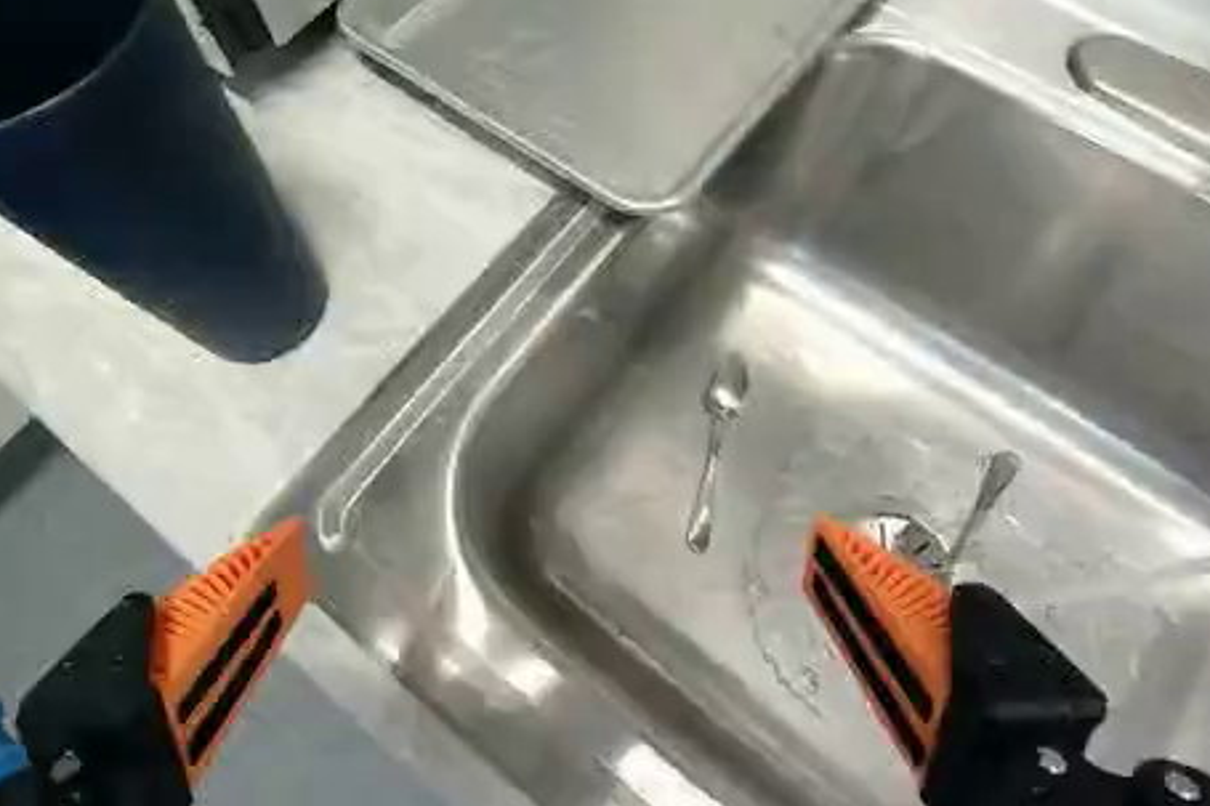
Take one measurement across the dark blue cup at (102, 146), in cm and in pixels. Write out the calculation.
Physical span ≈ 8.1 cm
Opposite edges: (39, 240), (186, 24)
Span in pixels = sqrt((186 - 39)^2 + (240 - 24)^2) = 261 px
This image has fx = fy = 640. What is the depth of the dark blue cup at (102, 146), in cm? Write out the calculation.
Distance from the camera = focal length * physical span / span in pixels = 640 * 8.1 / 261 = 19.9 cm
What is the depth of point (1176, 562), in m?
0.46
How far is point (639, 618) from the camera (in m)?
0.47
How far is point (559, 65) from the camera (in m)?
0.37
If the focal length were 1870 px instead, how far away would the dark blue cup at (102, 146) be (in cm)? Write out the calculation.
Distance from the camera = focal length * physical span / span in pixels = 1870 * 8.1 / 261 = 58.0 cm
